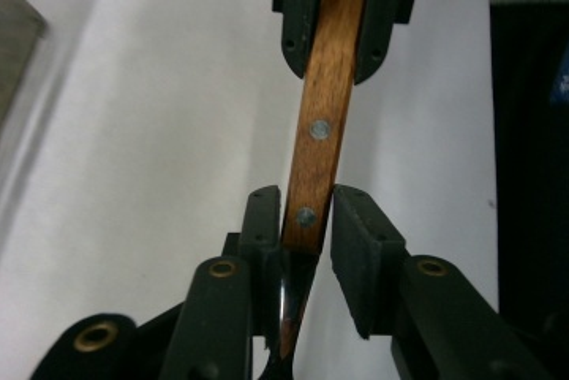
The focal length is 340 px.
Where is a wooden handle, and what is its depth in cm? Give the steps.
Position in the image: (331, 67)
Opposite edges: (299, 121), (343, 128)
Span in pixels = sqrt((343 - 299)^2 + (128 - 121)^2) = 45 px
Real span: about 1.2 cm
Distance from the camera = focal length * real span / span in pixels = 340 * 1.2 / 45 = 9.1 cm
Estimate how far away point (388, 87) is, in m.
0.164
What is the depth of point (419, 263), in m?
0.067
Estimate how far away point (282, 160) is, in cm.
15.9
